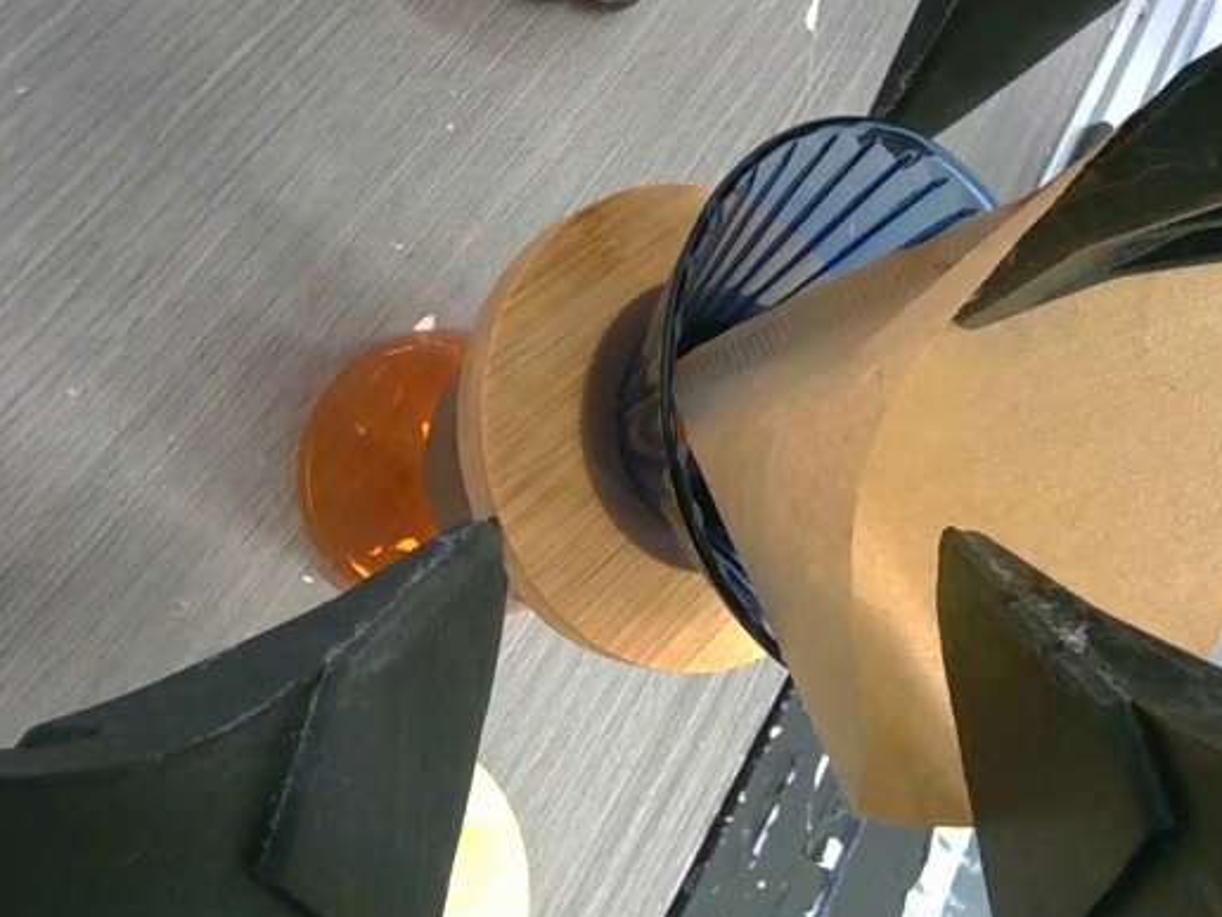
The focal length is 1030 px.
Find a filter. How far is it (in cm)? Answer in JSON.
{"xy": [1057, 437], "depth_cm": 16.8}
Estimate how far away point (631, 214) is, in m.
0.203
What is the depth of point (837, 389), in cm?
14.6
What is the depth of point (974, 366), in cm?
17.1
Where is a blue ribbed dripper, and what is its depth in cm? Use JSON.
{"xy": [799, 200], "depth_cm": 18.0}
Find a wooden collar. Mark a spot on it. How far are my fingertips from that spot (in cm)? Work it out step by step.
Where the fingertips would meet: at (716, 541), depth ≈ 14.9 cm
Wooden collar: at (548, 437), depth ≈ 18.8 cm
Ahead = object depth - fingertip depth = 18.8 - 14.9 = 3.9 cm
Right of the fingertips ≈ -3.1 cm
Down from the fingertips ≈ -1.4 cm
Straight-line distance = √(ahead² + right² + down²) = √(3.9² + (-3.1)² + (-1.4)²) = 5.2 cm
